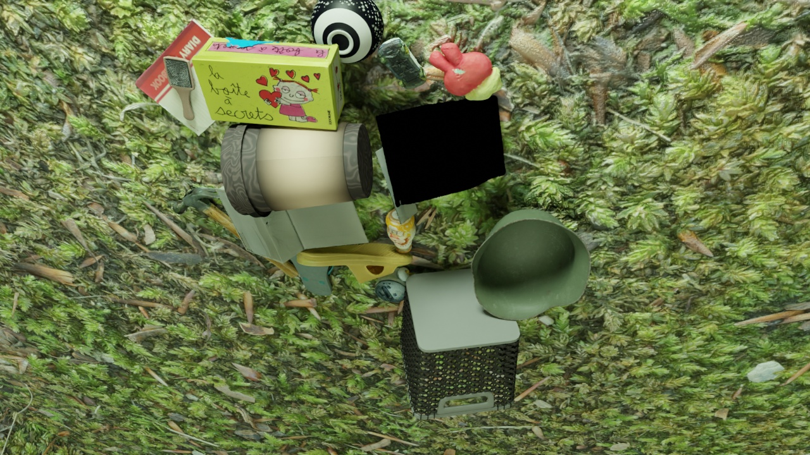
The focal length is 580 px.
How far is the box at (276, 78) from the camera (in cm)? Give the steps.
Opposite edges: (196, 75), (343, 85)
True size ≈ 23.8 cm
Size in pixels = √((343 - 196)² + (85 - 75)²) = 147 px
Distance from the camera = focal length × true size / size in pixels = 580 × 23.8 / 147 = 93.9 cm
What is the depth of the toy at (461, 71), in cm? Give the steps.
Opposite edges: (443, 43), (488, 98)
True size ≈ 12.0 cm
Size in pixels = √((488 - 443)² + (98 - 43)²) = 71 px
Distance from the camera = focal length × true size / size in pixels = 580 × 12.0 / 71 = 98.0 cm
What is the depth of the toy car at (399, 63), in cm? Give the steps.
Opposite edges: (385, 41), (418, 87)
True size ≈ 9.6 cm
Size in pixels = √((418 - 385)² + (87 - 41)²) = 57 px
Distance from the camera = focal length × true size / size in pixels = 580 × 9.6 / 57 = 97.7 cm
